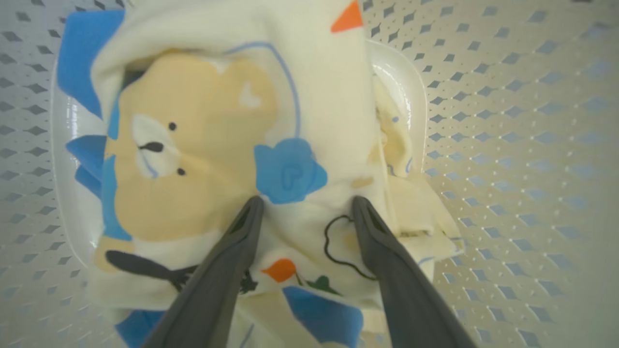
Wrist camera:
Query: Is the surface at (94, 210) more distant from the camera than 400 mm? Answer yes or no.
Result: No
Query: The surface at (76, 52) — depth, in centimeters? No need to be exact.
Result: 12 cm.
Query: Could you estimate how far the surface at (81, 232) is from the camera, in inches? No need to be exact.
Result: Roughly 6 in from the viewpoint.
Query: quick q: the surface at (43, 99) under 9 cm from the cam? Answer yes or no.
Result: No
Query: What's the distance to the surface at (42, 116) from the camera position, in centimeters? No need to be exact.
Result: Roughly 13 cm.
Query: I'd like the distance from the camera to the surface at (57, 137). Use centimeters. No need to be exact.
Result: It's about 14 cm away.
